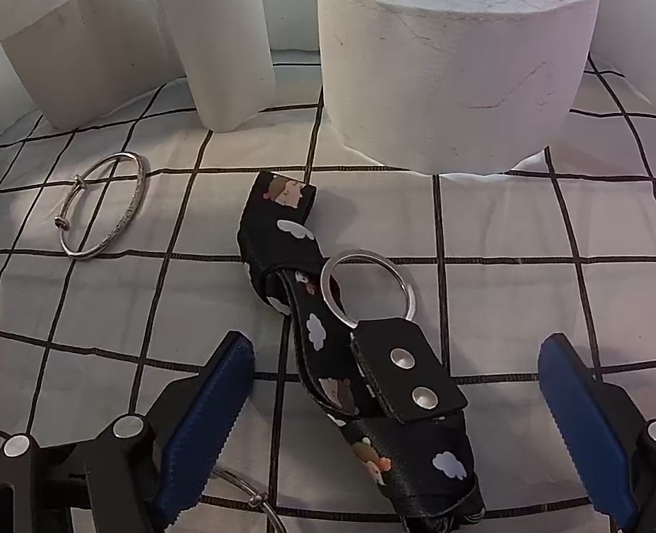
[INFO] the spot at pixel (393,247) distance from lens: 137mm.
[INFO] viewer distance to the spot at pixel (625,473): 58mm.
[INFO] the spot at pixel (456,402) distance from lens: 93mm.
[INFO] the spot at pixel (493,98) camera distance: 115mm.
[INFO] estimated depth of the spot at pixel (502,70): 105mm.
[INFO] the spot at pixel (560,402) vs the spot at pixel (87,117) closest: The spot at pixel (560,402).
